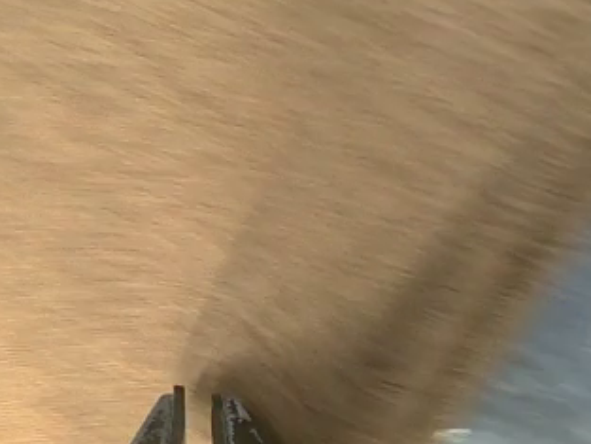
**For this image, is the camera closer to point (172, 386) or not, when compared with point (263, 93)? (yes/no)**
no

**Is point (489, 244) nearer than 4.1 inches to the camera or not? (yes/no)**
no

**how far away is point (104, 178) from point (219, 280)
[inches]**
roughly 1.2 inches

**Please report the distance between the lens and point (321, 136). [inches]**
roughly 5.3 inches

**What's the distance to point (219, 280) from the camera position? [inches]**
roughly 5.9 inches

